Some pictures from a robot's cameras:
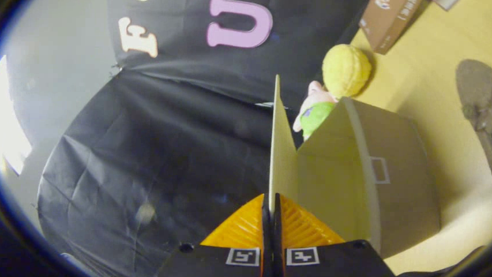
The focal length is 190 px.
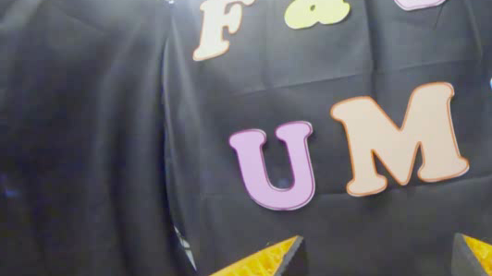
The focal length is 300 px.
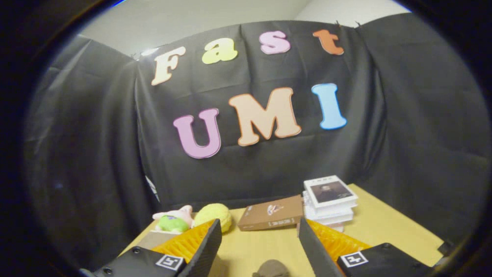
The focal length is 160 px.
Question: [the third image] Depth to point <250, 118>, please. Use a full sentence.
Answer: In camera coordinates, point <250, 118> has a depth of 90.7 centimeters.

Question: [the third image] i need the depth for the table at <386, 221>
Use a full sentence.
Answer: The estimated depth of the table at <386, 221> from the camera is 33.8 centimeters.

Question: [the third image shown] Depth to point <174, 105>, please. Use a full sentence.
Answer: Point <174, 105> appears at a camera distance of 97.5 centimeters.

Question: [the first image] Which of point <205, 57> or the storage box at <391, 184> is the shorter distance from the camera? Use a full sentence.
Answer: Of the two, point <205, 57> and the storage box at <391, 184>, the one nearest the camera is the storage box at <391, 184>.

